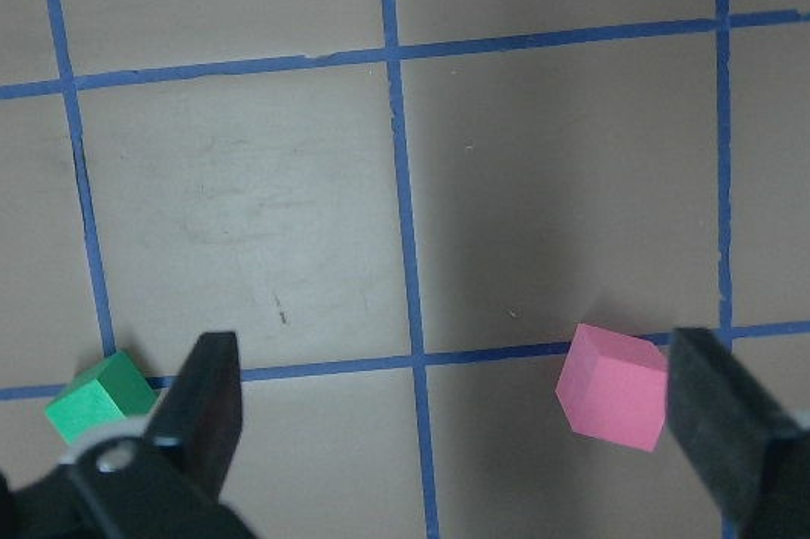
**Question:** In a straight line, how far is the pink cube at pixel (612,385) from the fingertips?
**Answer:** 37.5 cm

**Question:** In a straight line, how far is the green cube at pixel (109,393) from the fingertips?
**Answer:** 43.6 cm

